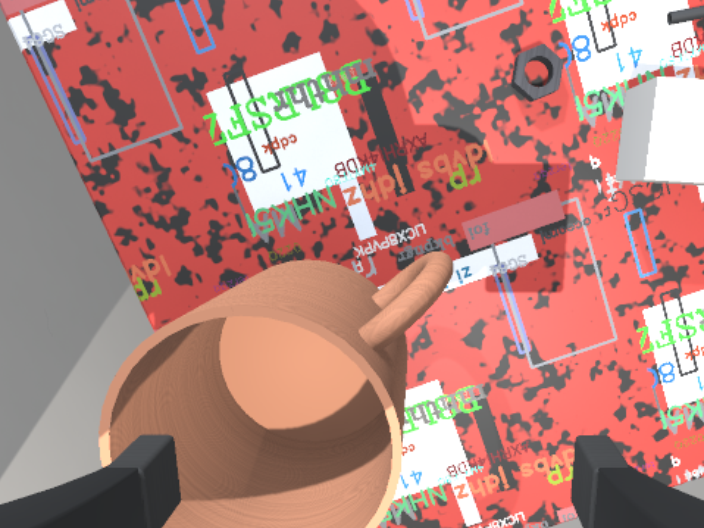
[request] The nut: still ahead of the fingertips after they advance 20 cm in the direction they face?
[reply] No
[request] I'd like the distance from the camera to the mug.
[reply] 29.1 cm
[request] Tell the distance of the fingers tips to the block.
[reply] 18.2 cm
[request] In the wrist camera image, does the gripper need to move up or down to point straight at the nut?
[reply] Up
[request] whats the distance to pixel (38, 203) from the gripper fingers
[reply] 39.1 cm
